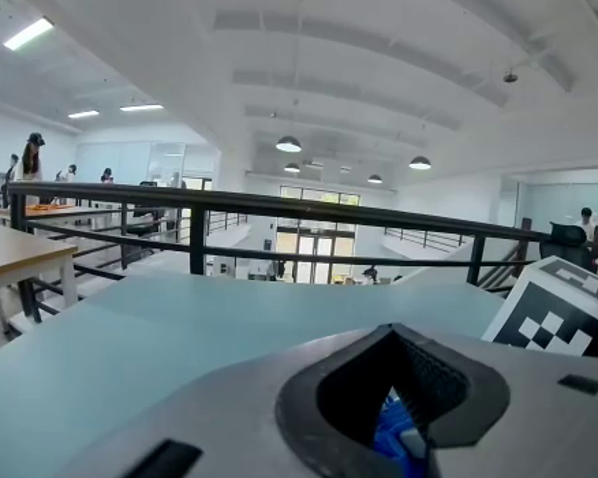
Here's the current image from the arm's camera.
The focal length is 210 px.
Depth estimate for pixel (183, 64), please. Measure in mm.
Its depth is about 2336 mm.
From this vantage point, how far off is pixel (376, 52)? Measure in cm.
241.6 cm or so.
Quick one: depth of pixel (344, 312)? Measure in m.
Approximately 0.485 m.
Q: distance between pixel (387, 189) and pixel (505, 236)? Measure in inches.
Somewhere around 230.4 in.
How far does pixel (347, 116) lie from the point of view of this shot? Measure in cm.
The camera is 465.6 cm from pixel (347, 116).
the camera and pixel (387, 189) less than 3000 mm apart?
No
